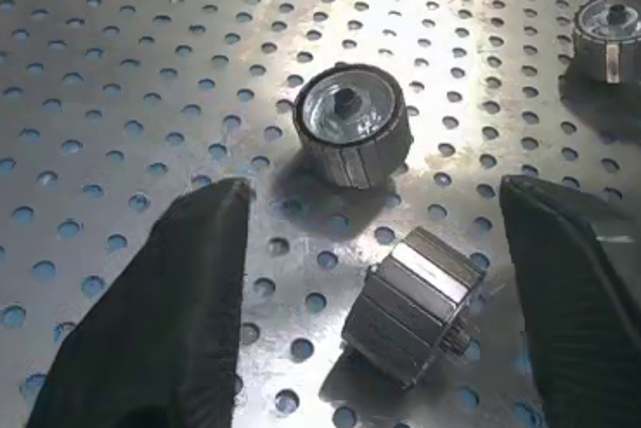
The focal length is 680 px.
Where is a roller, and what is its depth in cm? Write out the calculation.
Pixel: (413, 305)
Edge pixels: (375, 367), (456, 250)
Span in the image = sqrt((456 - 375)^2 + (367 - 250)^2) = 142 px
Real span: about 3.5 cm
Distance from the camera = focal length * real span / span in the image = 680 * 3.5 / 142 = 16.8 cm
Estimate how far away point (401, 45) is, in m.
0.28
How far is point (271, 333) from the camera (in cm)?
18.1
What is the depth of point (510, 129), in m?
0.25
